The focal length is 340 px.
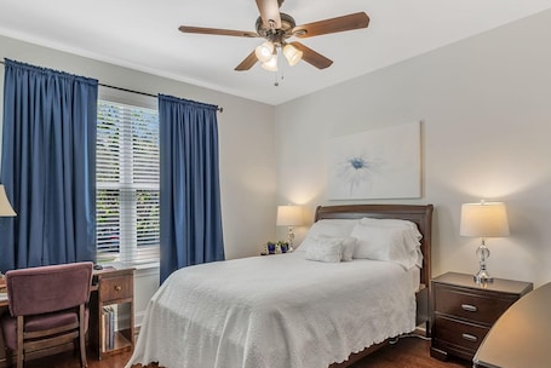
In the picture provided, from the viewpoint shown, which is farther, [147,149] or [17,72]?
[147,149]

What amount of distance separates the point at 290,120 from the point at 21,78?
2.92 m

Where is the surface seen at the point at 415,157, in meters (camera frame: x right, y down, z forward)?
(1.39, -0.25, 3.35)

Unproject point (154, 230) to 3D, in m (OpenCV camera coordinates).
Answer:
(-1.33, 0.53, 3.87)

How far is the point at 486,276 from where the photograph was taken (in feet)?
8.69

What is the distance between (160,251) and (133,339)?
94cm

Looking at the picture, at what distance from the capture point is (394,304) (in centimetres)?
267

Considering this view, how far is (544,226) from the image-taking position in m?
2.54

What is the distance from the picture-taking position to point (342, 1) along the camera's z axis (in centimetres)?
257

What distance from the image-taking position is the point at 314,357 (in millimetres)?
2032

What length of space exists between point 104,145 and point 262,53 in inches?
80.7

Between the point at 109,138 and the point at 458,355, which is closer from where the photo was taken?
the point at 458,355

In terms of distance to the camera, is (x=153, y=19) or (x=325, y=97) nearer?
(x=153, y=19)

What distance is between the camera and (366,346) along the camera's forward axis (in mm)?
2411

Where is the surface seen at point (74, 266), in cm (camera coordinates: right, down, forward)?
(-150, 63, 263)

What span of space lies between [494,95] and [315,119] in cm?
207

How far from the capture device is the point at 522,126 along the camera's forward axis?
2711mm

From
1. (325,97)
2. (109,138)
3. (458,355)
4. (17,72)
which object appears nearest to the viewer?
(458,355)

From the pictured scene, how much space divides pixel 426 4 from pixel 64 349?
4103 millimetres

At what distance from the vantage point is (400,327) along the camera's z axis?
2720 mm

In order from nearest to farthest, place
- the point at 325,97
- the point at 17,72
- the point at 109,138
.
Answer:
the point at 17,72, the point at 109,138, the point at 325,97

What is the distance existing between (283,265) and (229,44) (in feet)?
6.73

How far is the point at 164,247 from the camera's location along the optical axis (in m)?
3.76
